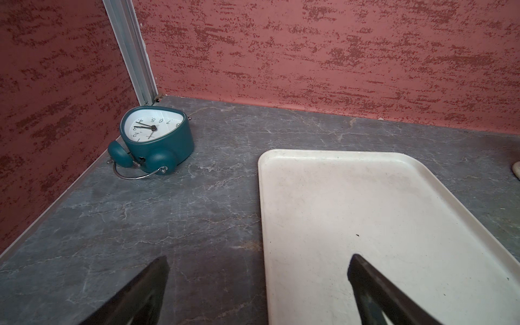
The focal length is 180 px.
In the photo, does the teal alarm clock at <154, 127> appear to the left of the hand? Yes.
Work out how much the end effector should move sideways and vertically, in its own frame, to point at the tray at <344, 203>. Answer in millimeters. 117 millimeters right and 69 millimeters down.
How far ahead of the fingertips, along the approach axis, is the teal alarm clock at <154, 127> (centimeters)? 18.2 centimeters.
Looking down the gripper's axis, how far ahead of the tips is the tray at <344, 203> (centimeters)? 13.1 centimeters.
